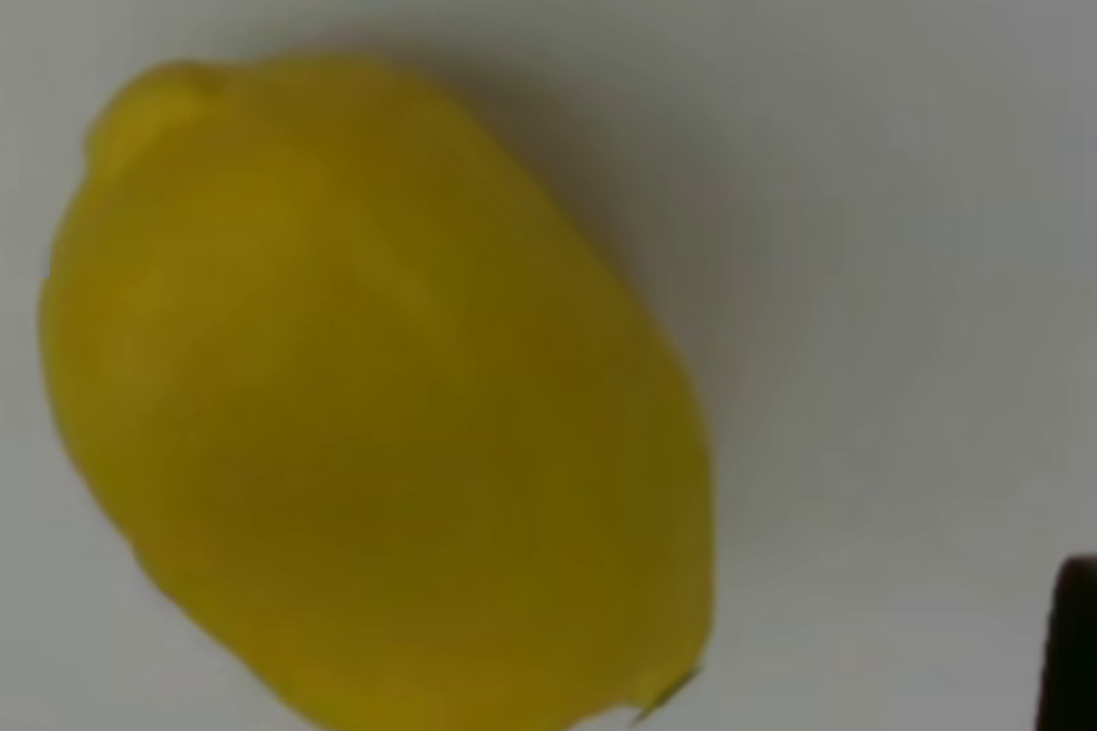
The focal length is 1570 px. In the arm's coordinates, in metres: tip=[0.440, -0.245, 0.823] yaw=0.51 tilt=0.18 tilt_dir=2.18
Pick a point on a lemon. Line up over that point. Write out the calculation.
Lemon: at (373, 407)
Where the gripper would land: (433, 446)
Gap right in the picture: about -0.007 m
Gap up in the picture: about 0.004 m
Picture right, in the arm's axes = (cos(yaw), sin(yaw)) = (cos(0.51), sin(0.51)) = (0.873, 0.488)
Picture up, in the arm's axes = (-sin(yaw), cos(yaw)) = (-0.488, 0.873)
Move = gap right * picture right + gap up * picture up = -0.007 * (0.873, 0.488) + 0.004 * (-0.488, 0.873) = (-0.008, 0.000) m
New position = tip + move = (0.440, -0.245) + (-0.008, 0.000) = (0.432, -0.245) m
Distance to move = sqrt((-0.008)^2 + 0.000^2) = 0.008 m
Lined up before the move (within 0.02 m)? 0.008 < 0.02, so yes
